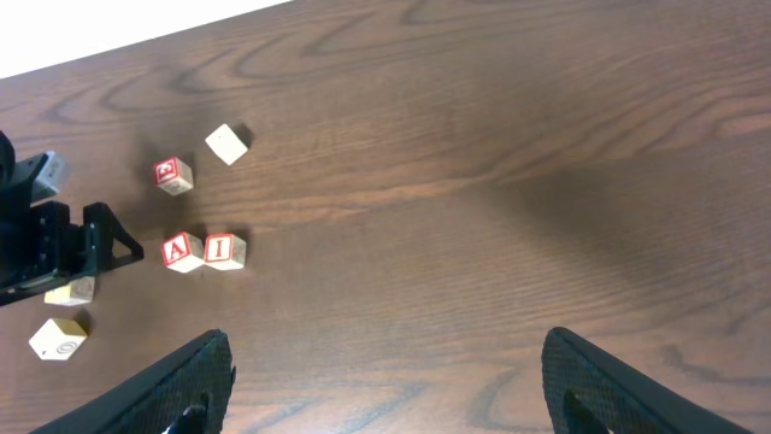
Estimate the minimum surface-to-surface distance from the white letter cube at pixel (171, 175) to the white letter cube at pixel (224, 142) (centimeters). 3.8 cm.
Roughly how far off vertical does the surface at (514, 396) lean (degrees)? 90°.
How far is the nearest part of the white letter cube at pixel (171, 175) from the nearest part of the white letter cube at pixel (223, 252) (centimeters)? 9.1 cm.
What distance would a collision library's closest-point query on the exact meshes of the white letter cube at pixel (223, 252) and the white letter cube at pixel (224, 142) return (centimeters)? 9.9 cm.
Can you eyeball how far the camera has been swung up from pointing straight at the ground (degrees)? 22°.
